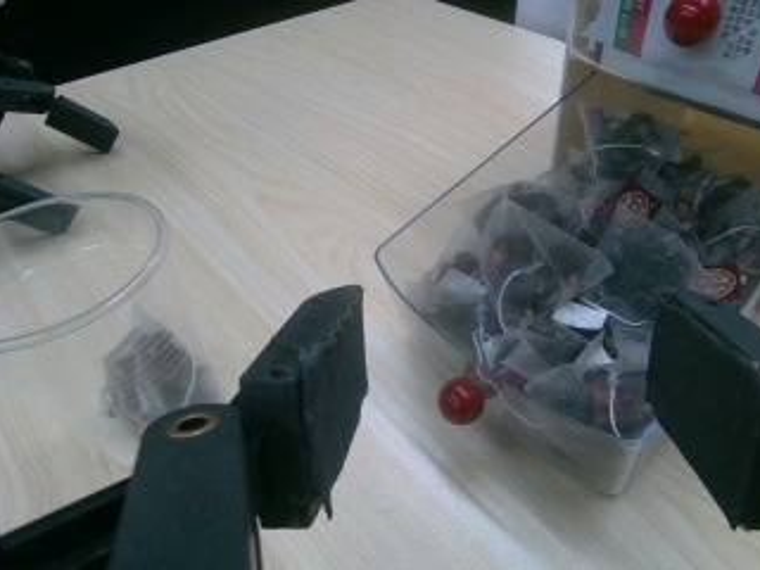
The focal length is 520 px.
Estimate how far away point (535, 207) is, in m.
0.224
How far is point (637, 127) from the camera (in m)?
0.237
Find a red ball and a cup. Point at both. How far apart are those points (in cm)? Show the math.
Red ball: at (461, 397), depth ≈ 18.6 cm
Cup: at (77, 338), depth ≈ 13.9 cm
Offset in the image plane ≈ 10.8 cm
Depth offset = 18.6 − 13.9 = 4.7 cm
Total distance = √(offset in the image plane² + depth offset²) = √(10.8² + 4.7²) = 11.8 cm
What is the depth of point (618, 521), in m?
0.190
